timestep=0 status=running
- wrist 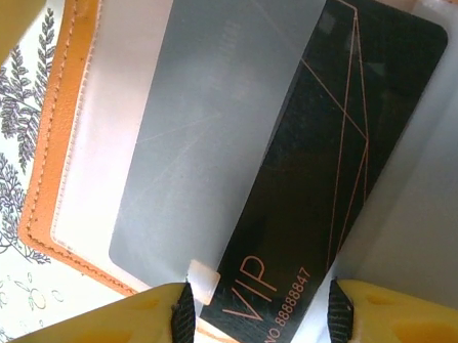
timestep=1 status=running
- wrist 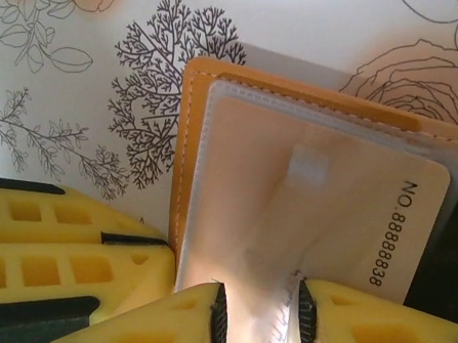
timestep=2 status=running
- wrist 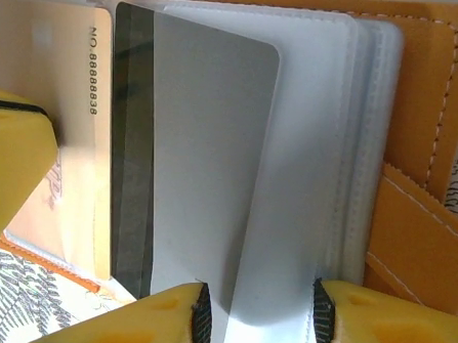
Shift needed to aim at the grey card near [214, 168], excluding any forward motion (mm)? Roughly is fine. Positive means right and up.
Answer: -11, 27
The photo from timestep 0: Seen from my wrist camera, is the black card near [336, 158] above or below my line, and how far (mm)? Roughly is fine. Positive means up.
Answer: 34
